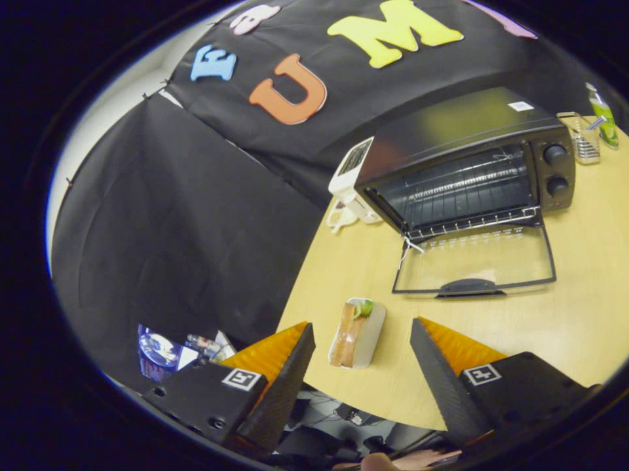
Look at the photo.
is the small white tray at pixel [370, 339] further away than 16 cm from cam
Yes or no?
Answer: Yes
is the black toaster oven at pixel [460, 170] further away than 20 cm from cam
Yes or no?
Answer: Yes
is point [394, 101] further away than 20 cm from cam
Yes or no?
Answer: Yes
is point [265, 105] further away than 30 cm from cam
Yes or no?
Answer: Yes
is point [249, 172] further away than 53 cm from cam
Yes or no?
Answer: Yes
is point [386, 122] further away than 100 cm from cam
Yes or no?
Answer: No
